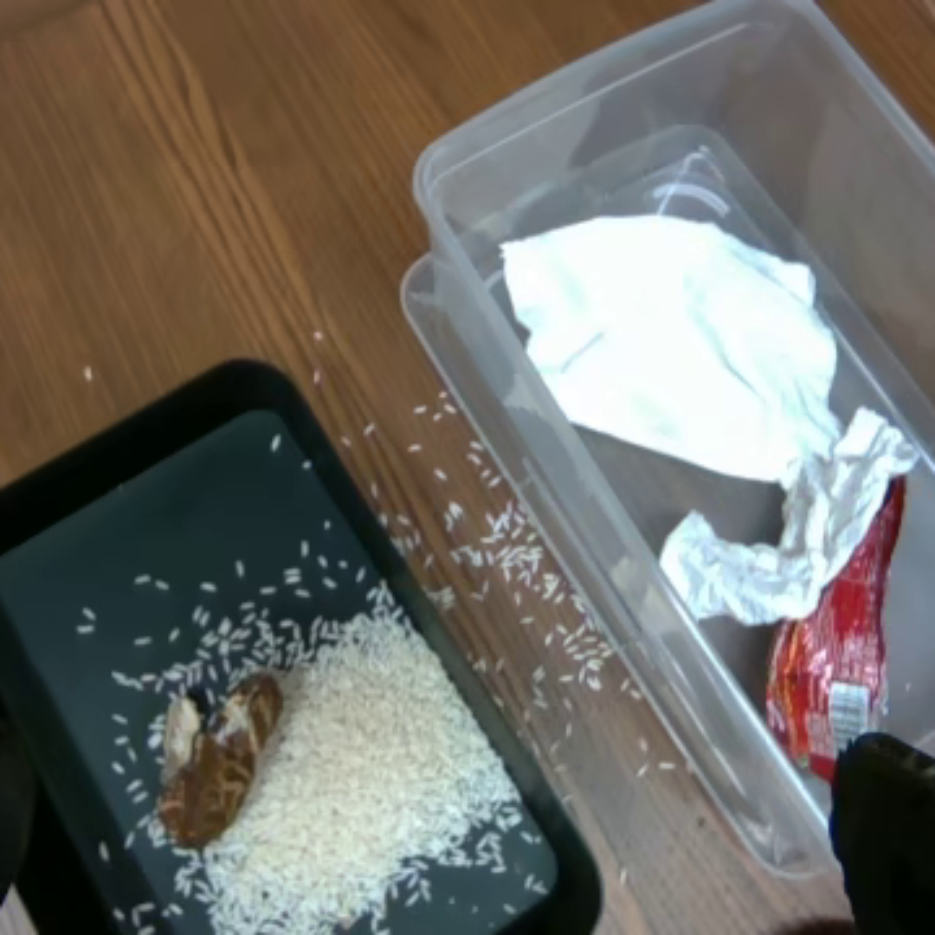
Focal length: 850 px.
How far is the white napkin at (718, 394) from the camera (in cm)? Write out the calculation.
Real size ≈ 19.2 cm
Opposite edges: (612, 219), (830, 576)
Size in pixels = √((830 - 612)² + (576 - 219)²) = 418 px
Distance from the camera = focal length · real size / size in pixels = 850 · 19.2 / 418 = 39.0 cm
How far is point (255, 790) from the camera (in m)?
0.353
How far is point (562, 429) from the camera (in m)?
0.302
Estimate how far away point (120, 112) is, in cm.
43.7
